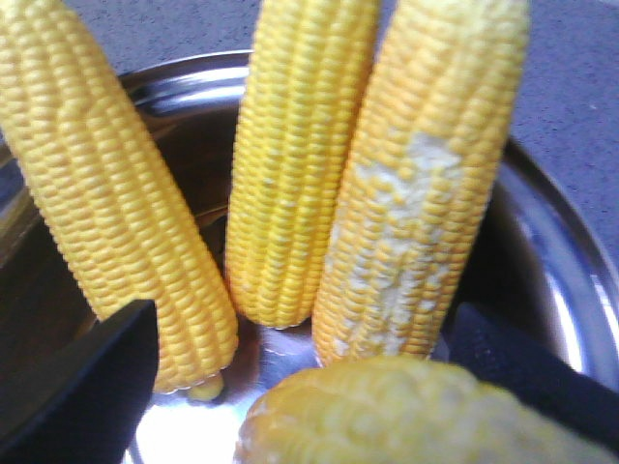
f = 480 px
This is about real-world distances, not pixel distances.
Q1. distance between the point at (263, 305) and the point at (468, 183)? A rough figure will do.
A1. About 10 centimeters.

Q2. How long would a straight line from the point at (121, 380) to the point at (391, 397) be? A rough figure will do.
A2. About 5 centimeters.

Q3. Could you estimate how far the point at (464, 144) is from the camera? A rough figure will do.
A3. About 14 centimeters.

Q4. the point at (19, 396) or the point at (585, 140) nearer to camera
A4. The point at (19, 396).

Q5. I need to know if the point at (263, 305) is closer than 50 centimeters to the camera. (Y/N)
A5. Y.

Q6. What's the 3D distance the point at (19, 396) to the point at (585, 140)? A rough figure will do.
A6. About 38 centimeters.

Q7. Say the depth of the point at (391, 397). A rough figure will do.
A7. About 8 centimeters.

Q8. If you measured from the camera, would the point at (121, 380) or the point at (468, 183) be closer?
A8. The point at (121, 380).

